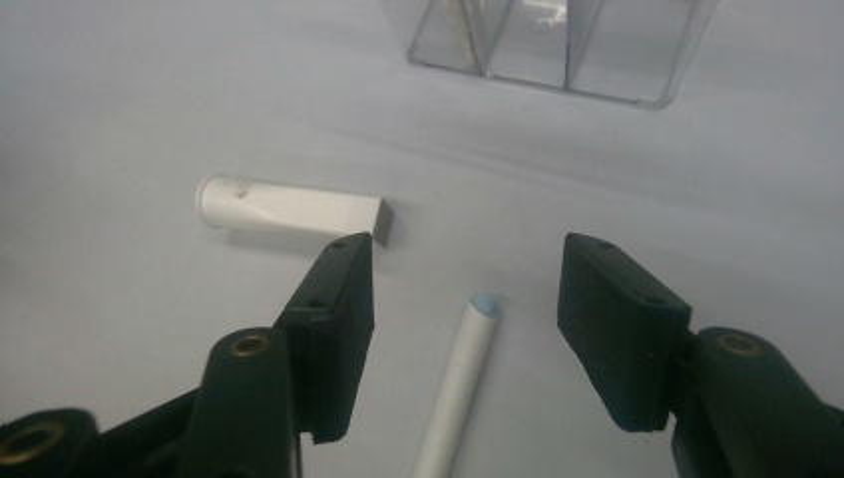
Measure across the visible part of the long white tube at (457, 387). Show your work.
Real size ~ 1.3 cm
Edges: (443, 383), (475, 393)
Size in pixels = sqrt((475 - 443)**2 + (393 - 383)**2) = 34 px
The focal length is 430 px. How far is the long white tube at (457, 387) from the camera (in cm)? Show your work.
Distance from the camera = focal length * real size / size in pixels = 430 * 1.3 / 34 = 16.4 cm
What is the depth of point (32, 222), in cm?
25.7
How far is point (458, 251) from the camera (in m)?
0.18
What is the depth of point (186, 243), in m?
0.22
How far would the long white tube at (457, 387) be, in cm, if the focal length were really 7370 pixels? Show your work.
Distance from the camera = focal length * real size / size in pixels = 7370 * 1.3 / 34 = 281.8 cm
